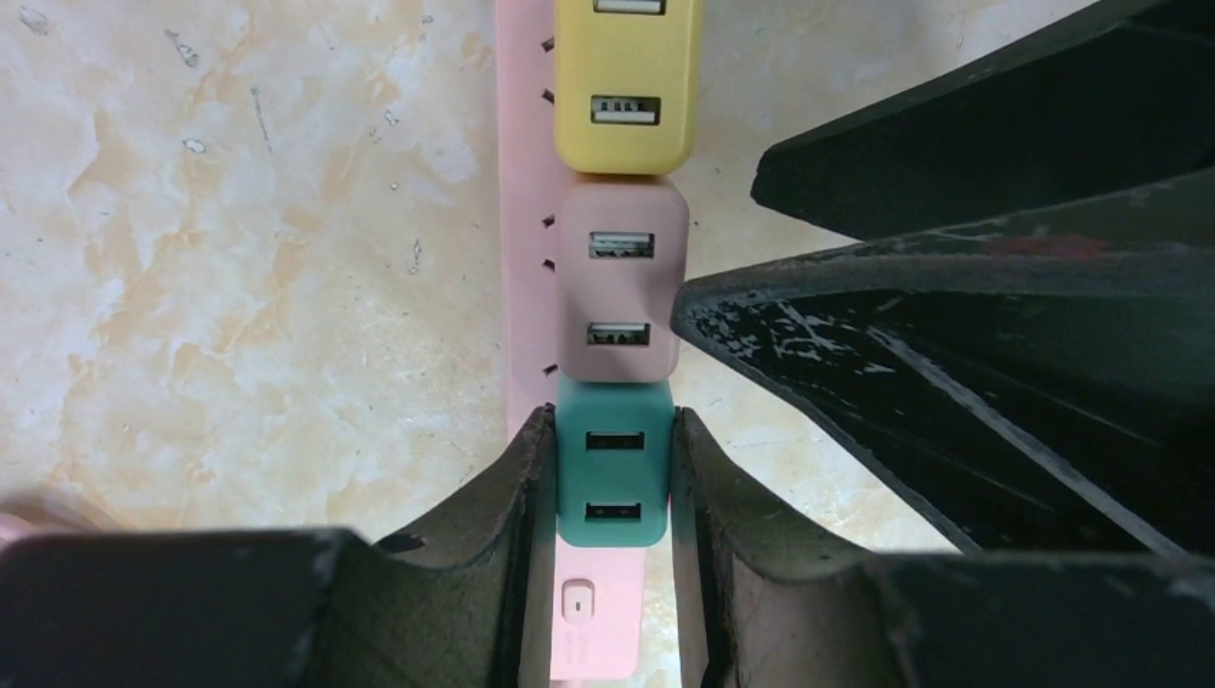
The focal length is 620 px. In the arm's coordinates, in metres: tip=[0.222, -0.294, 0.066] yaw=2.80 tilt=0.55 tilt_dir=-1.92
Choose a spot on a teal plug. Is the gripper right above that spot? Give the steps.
Teal plug: pixel (613, 462)
Where the gripper would land: (617, 424)
Gap right in the picture ≈ -0.001 m
Gap up in the picture ≈ -0.001 m
Picture right, in the arm's axes = (cos(yaw), sin(yaw)) = (cos(2.80), sin(2.80)) = (-0.942, 0.335)
Picture up, in the arm's axes = (-sin(yaw), cos(yaw)) = (-0.335, -0.942)
Move = gap right · picture right + gap up · picture up = -0.001 · (-0.942, 0.335) + (-0.001) · (-0.335, -0.942) = (0.001, 0.001) m
Target = tip + move = (0.222, -0.294) + (0.001, 0.001) = (0.223, -0.293) m
Length of the move = √(0.001² + 0.001²) = 0.001 m
Lined up (within 0.02 m)? 0.001 < 0.02, so yes
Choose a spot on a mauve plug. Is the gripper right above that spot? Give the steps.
Mauve plug: pixel (619, 280)
Where the gripper would land: (617, 424)
Gap right in the picture ≈ 0.000 m
Gap up in the picture ≈ 0.039 m
Picture right, in the arm's axes = (cos(yaw), sin(yaw)) = (cos(2.80), sin(2.80)) = (-0.942, 0.335)
Picture up, in the arm's axes = (-sin(yaw), cos(yaw)) = (-0.335, -0.942)
Move = gap right · picture right + gap up · picture up = 0.000 · (-0.942, 0.335) + 0.039 · (-0.335, -0.942) = (-0.013, -0.037) m
Target = tip + move = (0.222, -0.294) + (-0.013, -0.037) = (0.209, -0.331) m
Length of the move = √((-0.013)² + (-0.037)²) = 0.039 m
Lined up (within 0.02 m)? 0.039 ≥ 0.02, so no
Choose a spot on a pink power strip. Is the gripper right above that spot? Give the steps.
Pink power strip: pixel (527, 231)
Where the gripper would land: (617, 424)
Gap right in the picture ≈ -0.024 m
Gap up in the picture ≈ 0.043 m
Picture right, in the arm's axes = (cos(yaw), sin(yaw)) = (cos(2.80), sin(2.80)) = (-0.942, 0.335)
Picture up, in the arm's axes = (-sin(yaw), cos(yaw)) = (-0.335, -0.942)
Move = gap right · picture right + gap up · picture up = -0.024 · (-0.942, 0.335) + 0.043 · (-0.335, -0.942) = (0.008, -0.049) m
Target = tip + move = (0.222, -0.294) + (0.008, -0.049) = (0.230, -0.343) m
Length of the move = √(0.008² + (-0.049)²) = 0.050 m
Lined up (within 0.02 m)? 0.050 ≥ 0.02, so no
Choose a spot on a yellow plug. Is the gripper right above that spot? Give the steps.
Yellow plug: pixel (626, 86)
Where the gripper would land: (617, 424)
Gap right in the picture ≈ 0.001 m
Gap up in the picture ≈ 0.075 m
Picture right, in the arm's axes = (cos(yaw), sin(yaw)) = (cos(2.80), sin(2.80)) = (-0.942, 0.335)
Picture up, in the arm's axes = (-sin(yaw), cos(yaw)) = (-0.335, -0.942)
Move = gap right · picture right + gap up · picture up = 0.001 · (-0.942, 0.335) + 0.075 · (-0.335, -0.942) = (-0.026, -0.070) m
Target = tip + move = (0.222, -0.294) + (-0.026, -0.070) = (0.196, -0.364) m
Length of the move = √((-0.026)² + (-0.070)²) = 0.075 m
Lined up (within 0.02 m)? 0.075 ≥ 0.02, so no
